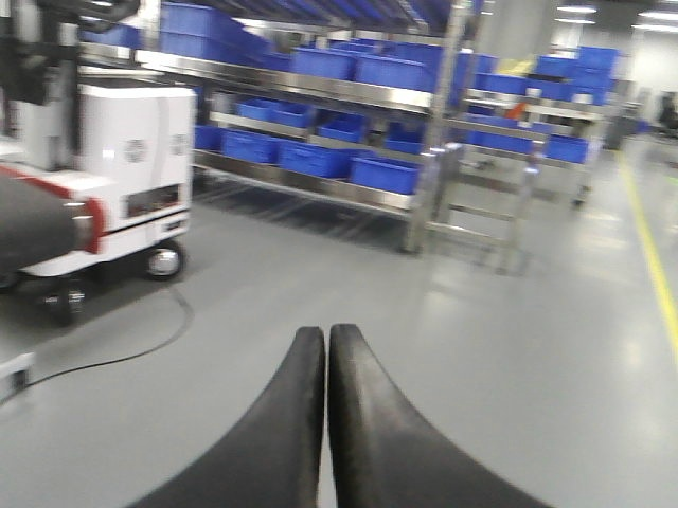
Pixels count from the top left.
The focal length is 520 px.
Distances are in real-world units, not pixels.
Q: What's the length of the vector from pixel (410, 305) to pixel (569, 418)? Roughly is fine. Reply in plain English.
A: I get 0.8 m.
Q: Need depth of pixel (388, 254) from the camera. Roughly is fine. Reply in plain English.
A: About 2.9 m.
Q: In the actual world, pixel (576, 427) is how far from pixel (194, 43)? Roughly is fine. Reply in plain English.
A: I get 2.8 m.
